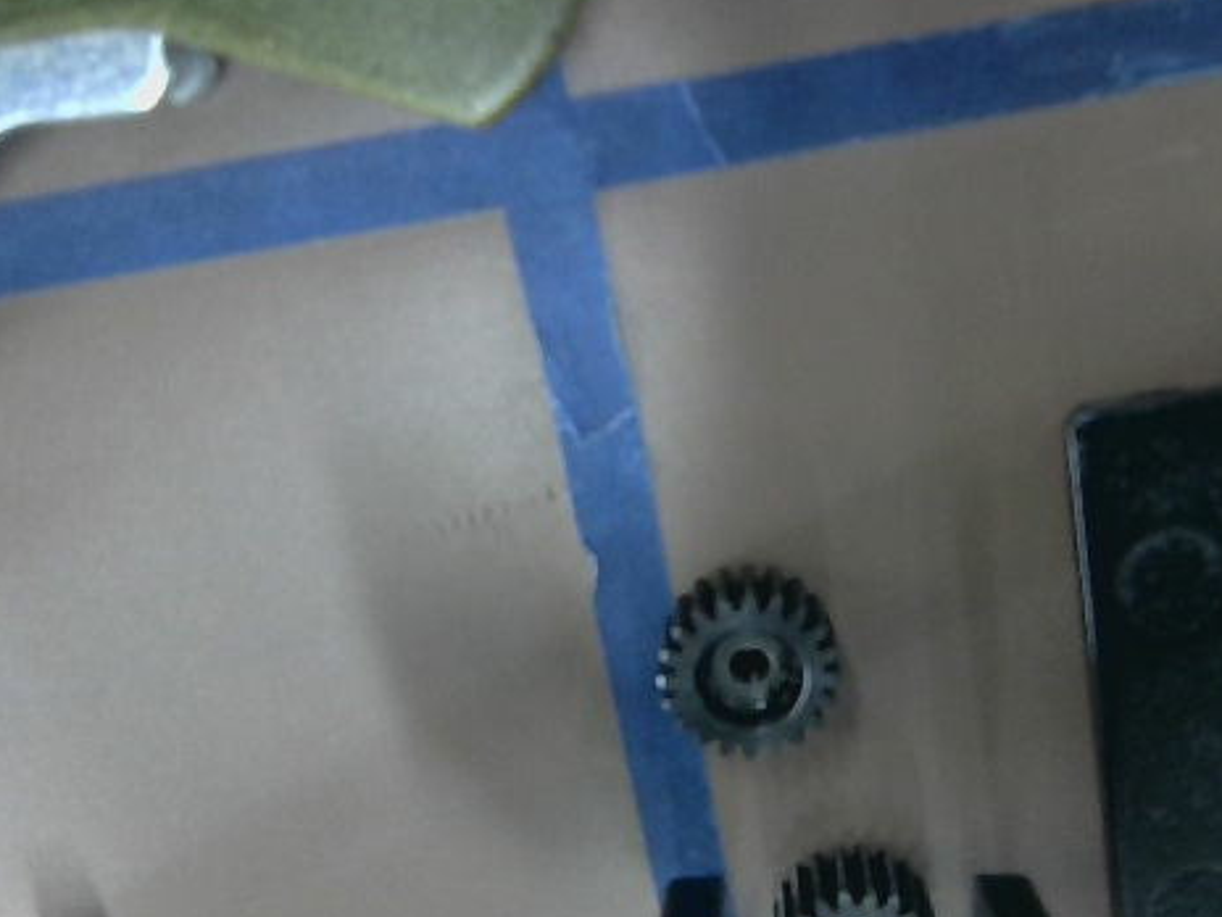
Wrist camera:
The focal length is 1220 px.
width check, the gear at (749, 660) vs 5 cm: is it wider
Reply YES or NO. NO
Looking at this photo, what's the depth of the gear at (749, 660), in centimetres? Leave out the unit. 14.8
